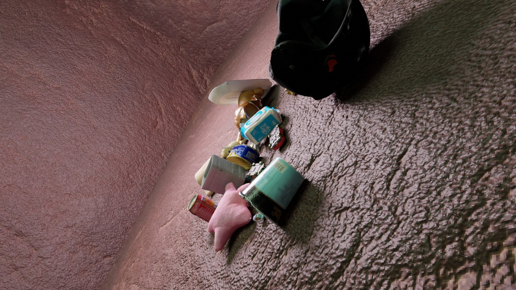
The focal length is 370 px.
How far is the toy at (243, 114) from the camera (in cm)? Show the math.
Endpoints: (254, 88), (241, 143)
True size ≈ 20.5 cm
Apparent size = √((254 − 241)² + (143 − 88)²) = 57 px
Distance = focal length × true size ÷ apparent size = 370 × 20.5 ÷ 57 = 133.1 cm
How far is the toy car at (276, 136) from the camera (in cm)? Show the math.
Endpoints: (277, 125), (277, 150)
True size ≈ 7.2 cm
Apparent size = 150 − 125 = 25 px
Distance = focal length × true size ÷ apparent size = 370 × 7.2 ÷ 25 = 106.6 cm
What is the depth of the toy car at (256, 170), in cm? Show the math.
Endpoints: (262, 161), (248, 176)
True size ≈ 5.8 cm
Apparent size = √((262 − 248)² + (176 − 161)²) = 21 px
Distance = focal length × true size ÷ apparent size = 370 × 5.8 ÷ 21 = 102.2 cm
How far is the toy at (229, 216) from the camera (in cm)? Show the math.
Endpoints: (248, 183), (216, 251)
True size ≈ 20.2 cm
Apparent size = √((248 − 216)² + (251 − 183)²) = 75 px
Distance = focal length × true size ÷ apparent size = 370 × 20.2 ÷ 75 = 99.7 cm
